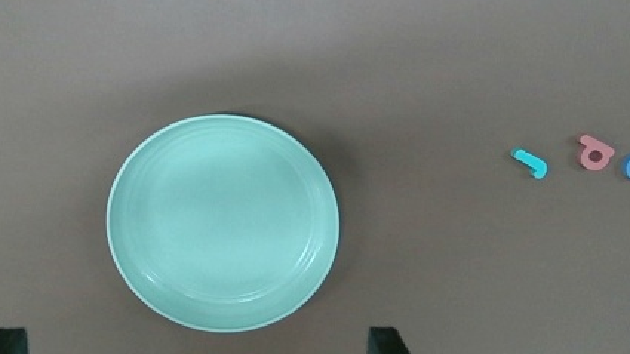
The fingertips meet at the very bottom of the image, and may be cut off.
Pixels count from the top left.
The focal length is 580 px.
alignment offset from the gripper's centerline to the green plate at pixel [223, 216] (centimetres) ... left by 0.1, then down by 4.9
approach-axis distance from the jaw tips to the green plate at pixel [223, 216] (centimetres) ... 33.4
